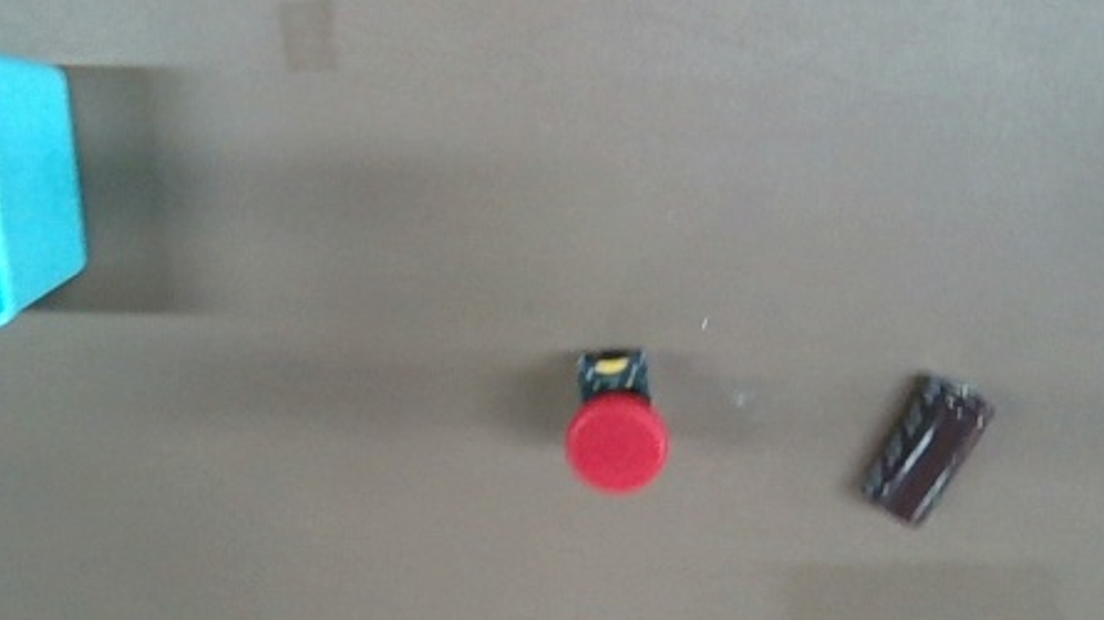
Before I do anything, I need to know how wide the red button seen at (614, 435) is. 3.8 centimeters.
